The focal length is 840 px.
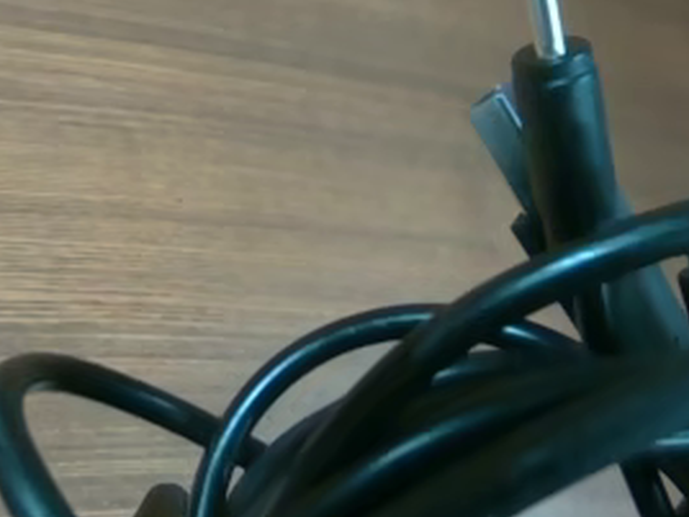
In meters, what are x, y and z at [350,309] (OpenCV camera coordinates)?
(0.002, 0.026, 0.430)

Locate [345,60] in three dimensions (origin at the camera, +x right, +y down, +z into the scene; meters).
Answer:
(0.000, -0.116, 0.491)

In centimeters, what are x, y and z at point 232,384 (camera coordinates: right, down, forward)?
(-5.2, 5.8, 38.3)

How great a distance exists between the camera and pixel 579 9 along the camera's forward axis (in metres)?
0.62

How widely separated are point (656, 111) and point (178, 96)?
1.180ft

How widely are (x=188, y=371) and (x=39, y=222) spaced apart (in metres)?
0.10

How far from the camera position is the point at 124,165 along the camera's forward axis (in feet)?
1.29

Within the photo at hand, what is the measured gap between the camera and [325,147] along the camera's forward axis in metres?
0.46

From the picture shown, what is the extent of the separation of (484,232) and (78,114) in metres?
0.24

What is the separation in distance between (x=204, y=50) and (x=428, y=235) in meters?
0.16

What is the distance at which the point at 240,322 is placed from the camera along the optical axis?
39.7 centimetres

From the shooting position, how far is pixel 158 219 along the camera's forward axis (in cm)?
39.3

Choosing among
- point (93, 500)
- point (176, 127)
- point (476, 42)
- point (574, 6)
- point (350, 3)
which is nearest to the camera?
point (93, 500)

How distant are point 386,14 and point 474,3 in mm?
76

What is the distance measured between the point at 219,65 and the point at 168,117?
0.160ft

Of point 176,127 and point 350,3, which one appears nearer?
point 176,127

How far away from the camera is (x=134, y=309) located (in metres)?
0.37

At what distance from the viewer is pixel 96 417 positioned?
0.35 m

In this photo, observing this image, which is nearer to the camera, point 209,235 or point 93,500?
point 93,500

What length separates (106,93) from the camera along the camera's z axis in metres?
0.40

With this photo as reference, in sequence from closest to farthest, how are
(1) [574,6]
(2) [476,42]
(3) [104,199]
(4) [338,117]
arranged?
(3) [104,199] < (4) [338,117] < (2) [476,42] < (1) [574,6]

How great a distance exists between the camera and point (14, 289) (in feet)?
1.14
